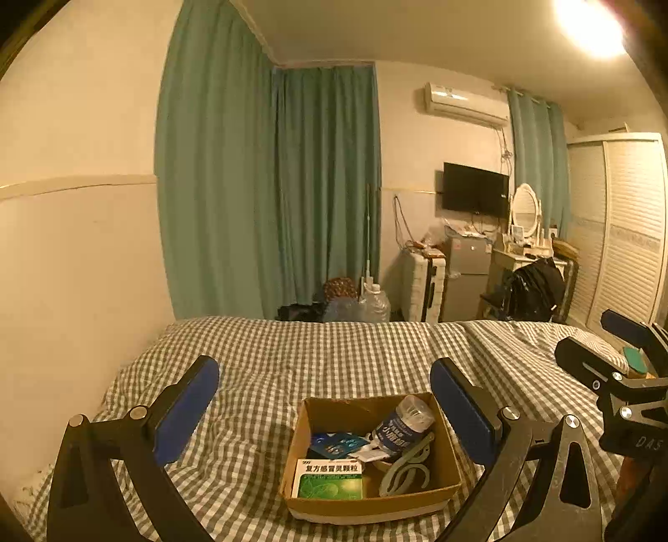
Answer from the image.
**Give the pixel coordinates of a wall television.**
(475, 189)

